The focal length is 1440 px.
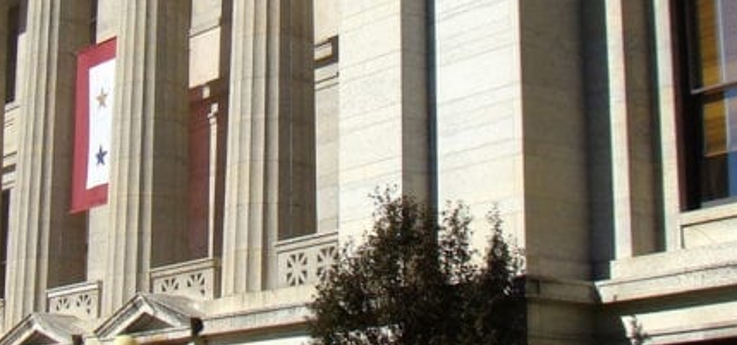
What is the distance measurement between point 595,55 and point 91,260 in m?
16.9

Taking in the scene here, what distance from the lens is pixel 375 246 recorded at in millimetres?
23322

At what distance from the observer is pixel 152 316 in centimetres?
3017

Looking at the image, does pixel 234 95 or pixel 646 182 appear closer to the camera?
pixel 646 182

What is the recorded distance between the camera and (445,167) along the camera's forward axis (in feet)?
84.0

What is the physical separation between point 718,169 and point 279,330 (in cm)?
881

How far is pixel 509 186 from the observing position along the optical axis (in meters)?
24.2

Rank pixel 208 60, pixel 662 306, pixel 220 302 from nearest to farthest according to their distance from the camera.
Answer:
pixel 662 306, pixel 220 302, pixel 208 60

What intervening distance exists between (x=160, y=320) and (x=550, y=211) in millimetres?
9623

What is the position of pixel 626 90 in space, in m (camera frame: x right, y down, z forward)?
(4.33, -1.38, 24.84)

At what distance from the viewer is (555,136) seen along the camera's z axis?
24683 mm

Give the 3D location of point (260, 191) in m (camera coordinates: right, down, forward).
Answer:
(-2.20, 0.38, 29.17)

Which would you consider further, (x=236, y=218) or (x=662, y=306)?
(x=236, y=218)

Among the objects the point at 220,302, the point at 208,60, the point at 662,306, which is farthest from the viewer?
the point at 208,60

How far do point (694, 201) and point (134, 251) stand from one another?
13.3 meters

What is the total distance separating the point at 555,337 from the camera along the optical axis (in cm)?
2353

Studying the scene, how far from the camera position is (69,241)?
3707 centimetres

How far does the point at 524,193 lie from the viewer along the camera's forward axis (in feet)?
78.5

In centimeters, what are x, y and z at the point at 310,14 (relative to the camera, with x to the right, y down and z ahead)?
(-127, -339, 3110)

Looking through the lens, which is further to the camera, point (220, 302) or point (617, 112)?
point (220, 302)

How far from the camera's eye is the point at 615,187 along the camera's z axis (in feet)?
80.5

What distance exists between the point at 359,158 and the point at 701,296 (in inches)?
275

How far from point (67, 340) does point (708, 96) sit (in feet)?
51.5
